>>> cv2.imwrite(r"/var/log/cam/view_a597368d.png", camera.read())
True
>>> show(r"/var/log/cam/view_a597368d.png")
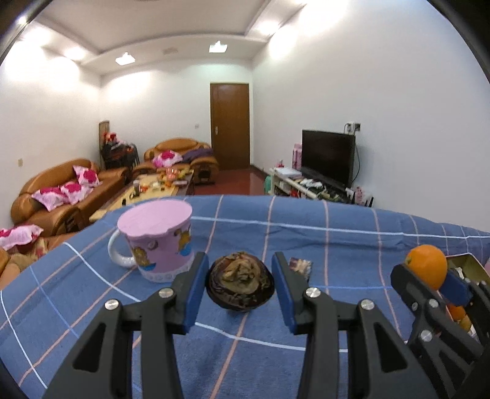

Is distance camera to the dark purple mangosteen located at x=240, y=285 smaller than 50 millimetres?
No.
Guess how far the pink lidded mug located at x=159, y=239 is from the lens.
195 millimetres.
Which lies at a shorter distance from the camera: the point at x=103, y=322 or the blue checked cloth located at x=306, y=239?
The point at x=103, y=322.
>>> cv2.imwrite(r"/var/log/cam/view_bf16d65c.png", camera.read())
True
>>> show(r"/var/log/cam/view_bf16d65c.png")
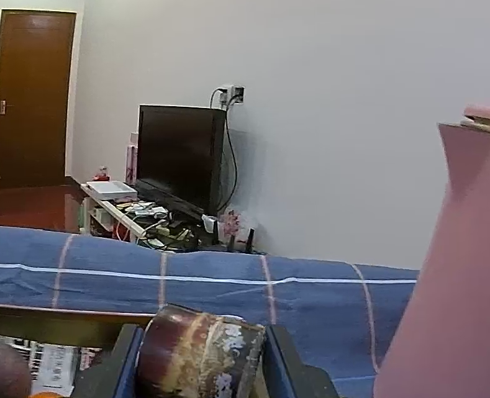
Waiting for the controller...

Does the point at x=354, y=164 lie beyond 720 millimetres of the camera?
Yes.
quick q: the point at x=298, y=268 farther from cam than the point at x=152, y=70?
No.
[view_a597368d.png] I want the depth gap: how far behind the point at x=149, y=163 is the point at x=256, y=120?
742 millimetres.
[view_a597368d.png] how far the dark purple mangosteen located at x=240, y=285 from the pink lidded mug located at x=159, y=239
129 millimetres.
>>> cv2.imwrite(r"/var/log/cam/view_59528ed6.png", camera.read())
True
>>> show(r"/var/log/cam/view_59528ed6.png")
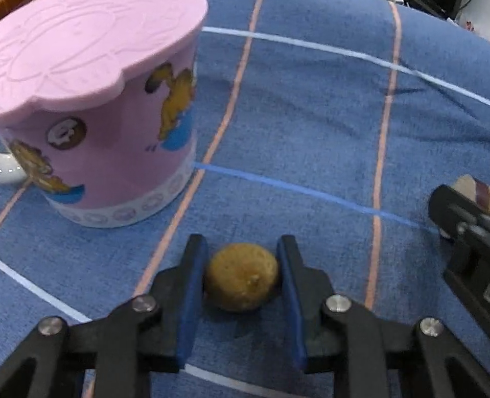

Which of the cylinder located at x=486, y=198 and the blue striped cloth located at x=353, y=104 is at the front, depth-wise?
The cylinder.
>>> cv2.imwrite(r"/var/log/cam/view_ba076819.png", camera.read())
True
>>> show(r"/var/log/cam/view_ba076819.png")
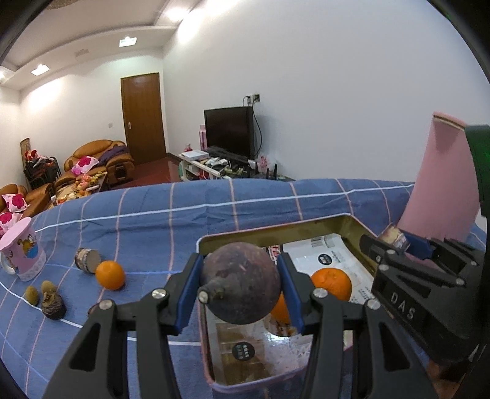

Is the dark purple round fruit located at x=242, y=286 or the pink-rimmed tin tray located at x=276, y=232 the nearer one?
The dark purple round fruit.
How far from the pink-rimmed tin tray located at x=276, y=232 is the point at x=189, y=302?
155 millimetres.
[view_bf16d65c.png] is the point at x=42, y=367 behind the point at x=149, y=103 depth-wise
No.
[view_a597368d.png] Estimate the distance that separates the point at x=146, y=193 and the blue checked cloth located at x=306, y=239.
1639 millimetres.
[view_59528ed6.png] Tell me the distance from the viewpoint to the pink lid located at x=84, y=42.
78 millimetres.
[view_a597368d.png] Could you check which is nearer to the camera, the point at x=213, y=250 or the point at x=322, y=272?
The point at x=322, y=272.
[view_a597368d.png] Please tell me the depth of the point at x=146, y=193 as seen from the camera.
1577 millimetres.
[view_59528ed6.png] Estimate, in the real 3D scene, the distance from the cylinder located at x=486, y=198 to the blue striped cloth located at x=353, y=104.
91 millimetres.
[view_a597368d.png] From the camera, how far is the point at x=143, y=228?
192 millimetres.
